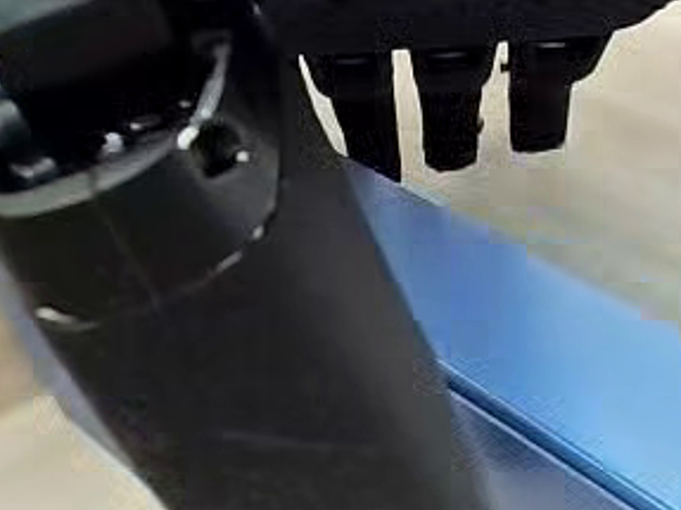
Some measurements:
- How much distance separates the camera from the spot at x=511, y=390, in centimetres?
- 10.0 cm.
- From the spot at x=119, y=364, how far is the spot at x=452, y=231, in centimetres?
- 7.1 cm.
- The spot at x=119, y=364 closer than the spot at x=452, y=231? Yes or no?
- Yes.
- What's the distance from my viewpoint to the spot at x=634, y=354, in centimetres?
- 10.4 cm.
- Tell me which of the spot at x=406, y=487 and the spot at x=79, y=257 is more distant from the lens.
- The spot at x=406, y=487.
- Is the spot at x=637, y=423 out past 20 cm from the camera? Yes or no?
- No.
